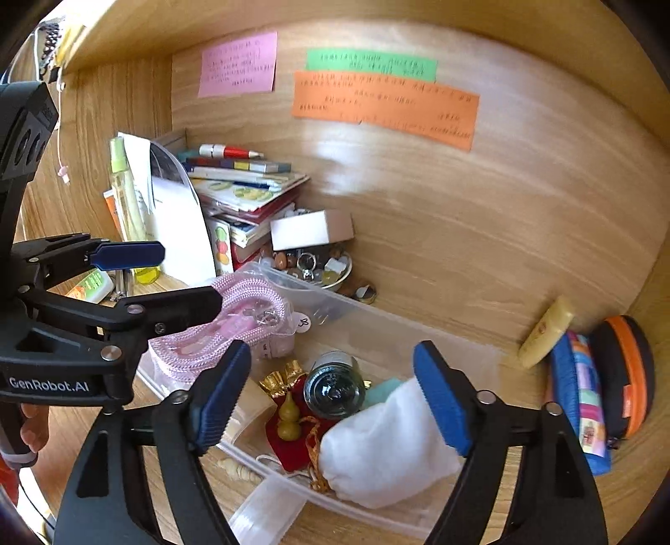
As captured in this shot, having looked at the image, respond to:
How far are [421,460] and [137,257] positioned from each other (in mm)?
216

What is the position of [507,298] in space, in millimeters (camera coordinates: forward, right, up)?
(268, 221, -25)

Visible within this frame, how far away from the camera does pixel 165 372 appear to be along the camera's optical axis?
139 millimetres

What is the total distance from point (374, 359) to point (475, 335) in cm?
15.6

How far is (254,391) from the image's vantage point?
0.170 m

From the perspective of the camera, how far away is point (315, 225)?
0.254 meters

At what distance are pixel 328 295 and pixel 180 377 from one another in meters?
0.142

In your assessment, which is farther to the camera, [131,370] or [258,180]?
[258,180]

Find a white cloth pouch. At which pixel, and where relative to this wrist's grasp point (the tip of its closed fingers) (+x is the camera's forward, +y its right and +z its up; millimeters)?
[389, 452], offset (-14, 31, -59)

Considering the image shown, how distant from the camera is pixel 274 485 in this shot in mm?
117

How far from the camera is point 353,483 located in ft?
0.378

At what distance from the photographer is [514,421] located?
0.193 ft

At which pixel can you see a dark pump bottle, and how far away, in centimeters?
(335, 385), 15.6 centimeters

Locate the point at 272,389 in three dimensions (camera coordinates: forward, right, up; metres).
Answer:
(0.201, -0.050, -0.094)

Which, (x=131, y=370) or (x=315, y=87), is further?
(x=315, y=87)

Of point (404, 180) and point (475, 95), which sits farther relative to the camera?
point (404, 180)

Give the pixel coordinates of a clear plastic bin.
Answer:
(377, 318)

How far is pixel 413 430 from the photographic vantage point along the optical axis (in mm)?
116

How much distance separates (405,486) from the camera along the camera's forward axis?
107 millimetres

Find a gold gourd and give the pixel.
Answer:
(292, 424)

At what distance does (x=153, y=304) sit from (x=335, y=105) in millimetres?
265

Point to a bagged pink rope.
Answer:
[243,323]
